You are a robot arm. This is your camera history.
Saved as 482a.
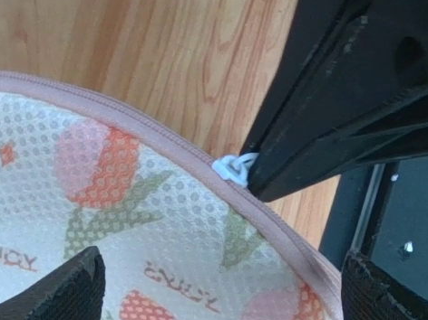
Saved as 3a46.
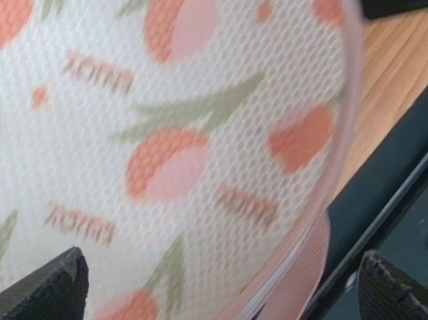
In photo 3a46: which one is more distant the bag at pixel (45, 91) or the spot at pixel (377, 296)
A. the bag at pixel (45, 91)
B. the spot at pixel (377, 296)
A.
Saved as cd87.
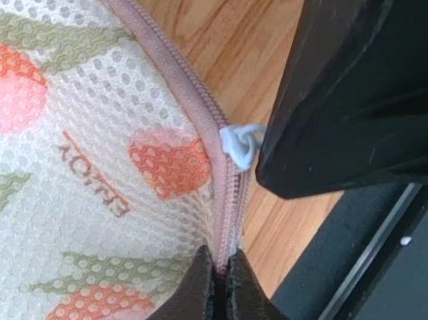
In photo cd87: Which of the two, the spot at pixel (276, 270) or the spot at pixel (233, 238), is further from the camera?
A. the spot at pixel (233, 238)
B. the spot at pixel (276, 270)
B.
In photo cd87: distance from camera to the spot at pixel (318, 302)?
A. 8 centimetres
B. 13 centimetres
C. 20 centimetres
C.
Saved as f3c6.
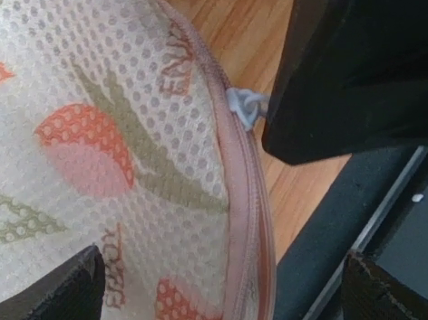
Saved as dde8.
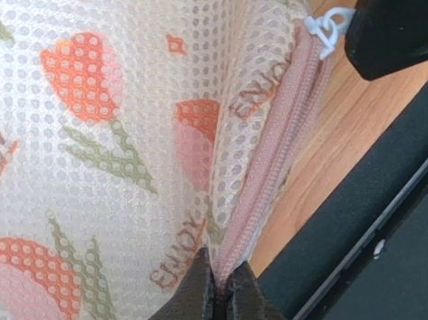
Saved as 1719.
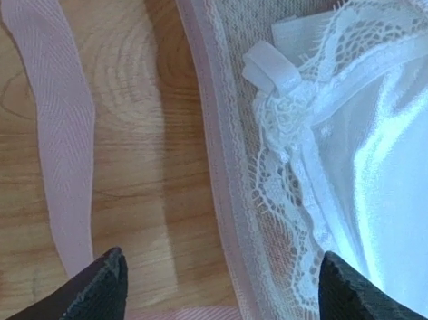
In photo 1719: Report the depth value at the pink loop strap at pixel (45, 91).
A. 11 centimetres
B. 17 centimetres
B.
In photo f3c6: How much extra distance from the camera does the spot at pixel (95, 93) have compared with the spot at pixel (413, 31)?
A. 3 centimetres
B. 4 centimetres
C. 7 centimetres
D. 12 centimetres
B.
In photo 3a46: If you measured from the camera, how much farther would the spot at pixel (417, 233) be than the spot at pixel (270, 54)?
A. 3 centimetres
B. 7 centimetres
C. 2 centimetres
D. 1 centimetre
B.
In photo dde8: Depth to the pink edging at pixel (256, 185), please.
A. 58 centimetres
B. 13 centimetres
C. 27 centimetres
B.
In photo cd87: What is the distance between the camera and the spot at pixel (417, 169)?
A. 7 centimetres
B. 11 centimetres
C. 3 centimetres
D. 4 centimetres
B.
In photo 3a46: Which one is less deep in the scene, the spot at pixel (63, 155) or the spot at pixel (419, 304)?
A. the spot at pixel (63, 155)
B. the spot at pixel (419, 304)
B.
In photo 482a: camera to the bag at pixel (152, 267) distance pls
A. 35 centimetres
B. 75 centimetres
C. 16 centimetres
C.
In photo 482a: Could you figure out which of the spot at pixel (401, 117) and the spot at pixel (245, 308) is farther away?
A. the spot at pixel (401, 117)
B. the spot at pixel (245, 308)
B.
